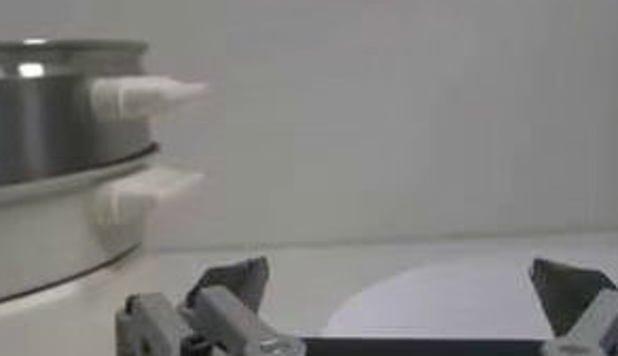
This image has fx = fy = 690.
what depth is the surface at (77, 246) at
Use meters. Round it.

Around 0.41 meters.

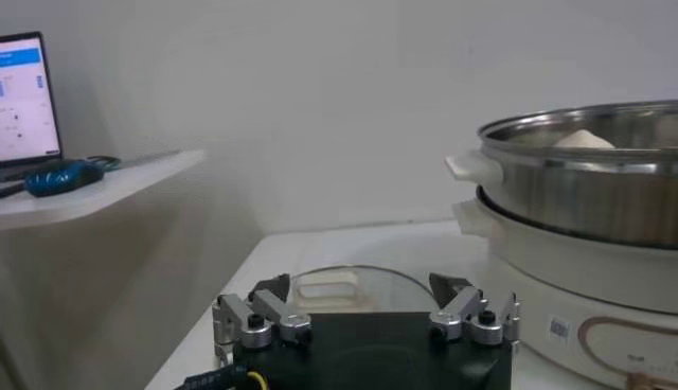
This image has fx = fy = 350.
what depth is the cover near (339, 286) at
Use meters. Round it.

Around 0.43 meters.

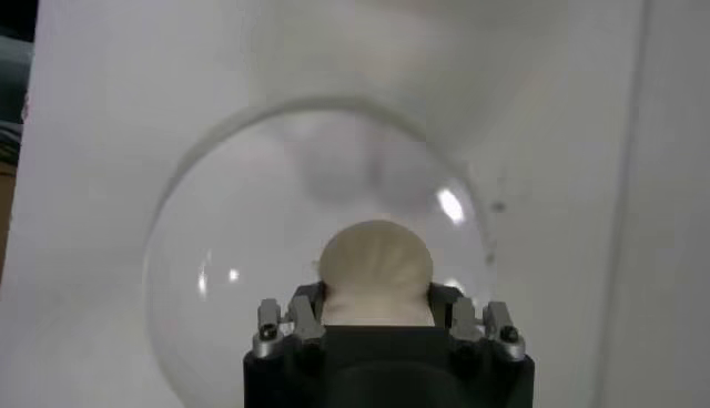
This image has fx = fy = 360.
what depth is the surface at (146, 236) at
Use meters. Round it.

Around 0.34 meters.

